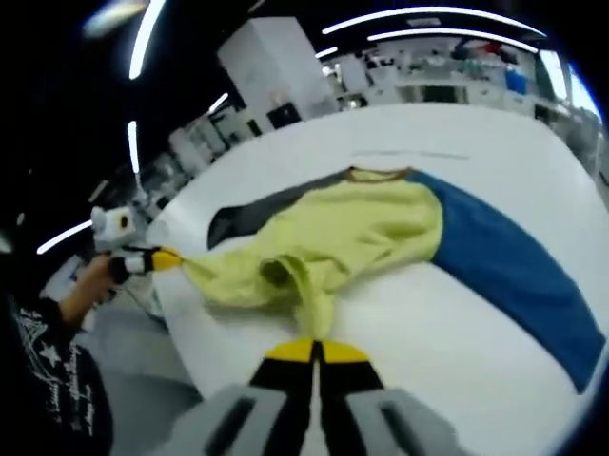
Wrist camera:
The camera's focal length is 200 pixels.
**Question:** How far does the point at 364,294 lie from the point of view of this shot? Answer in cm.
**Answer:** 21 centimetres

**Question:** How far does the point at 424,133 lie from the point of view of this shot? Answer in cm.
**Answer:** 42 centimetres

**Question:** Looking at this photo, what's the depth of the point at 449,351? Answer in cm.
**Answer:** 13 centimetres

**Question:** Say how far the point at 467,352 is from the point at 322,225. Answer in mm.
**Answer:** 260 millimetres

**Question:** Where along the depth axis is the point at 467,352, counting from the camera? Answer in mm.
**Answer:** 119 millimetres

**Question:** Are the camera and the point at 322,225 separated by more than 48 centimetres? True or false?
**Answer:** false

